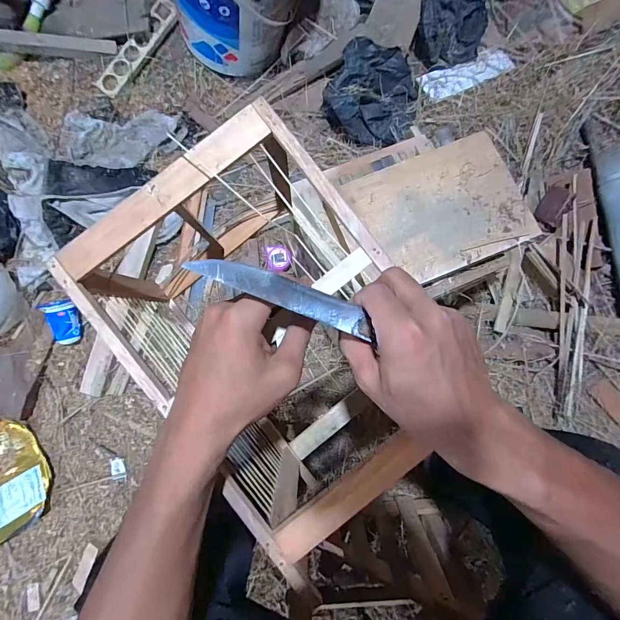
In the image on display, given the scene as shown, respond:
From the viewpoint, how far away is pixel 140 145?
808mm

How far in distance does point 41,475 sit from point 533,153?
128.7 centimetres

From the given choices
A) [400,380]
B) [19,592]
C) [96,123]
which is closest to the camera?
[400,380]

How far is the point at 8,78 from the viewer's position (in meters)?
0.845

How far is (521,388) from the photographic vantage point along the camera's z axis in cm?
77.7

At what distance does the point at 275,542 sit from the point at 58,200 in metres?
0.782

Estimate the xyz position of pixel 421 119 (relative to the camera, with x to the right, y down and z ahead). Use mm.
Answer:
(273, -464, 878)

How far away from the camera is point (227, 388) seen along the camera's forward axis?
0.750 ft

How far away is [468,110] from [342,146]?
1.029ft

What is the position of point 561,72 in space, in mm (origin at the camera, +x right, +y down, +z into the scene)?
(593, -560, 849)

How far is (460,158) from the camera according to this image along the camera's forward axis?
57.0 cm

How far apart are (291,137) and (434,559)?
60.7 centimetres

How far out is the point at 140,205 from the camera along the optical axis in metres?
0.287

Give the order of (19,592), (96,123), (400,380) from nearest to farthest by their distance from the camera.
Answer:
(400,380), (19,592), (96,123)

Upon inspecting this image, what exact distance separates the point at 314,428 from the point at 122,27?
1.032 metres

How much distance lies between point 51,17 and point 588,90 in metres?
1.275

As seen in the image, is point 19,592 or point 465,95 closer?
point 19,592

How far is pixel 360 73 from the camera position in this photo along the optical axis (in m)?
0.851

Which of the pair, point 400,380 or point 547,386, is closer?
point 400,380

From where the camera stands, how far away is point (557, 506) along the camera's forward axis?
0.216 metres

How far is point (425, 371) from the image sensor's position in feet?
0.694

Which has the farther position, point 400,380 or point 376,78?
point 376,78

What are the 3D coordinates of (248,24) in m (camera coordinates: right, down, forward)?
(-0.129, -0.595, 0.752)
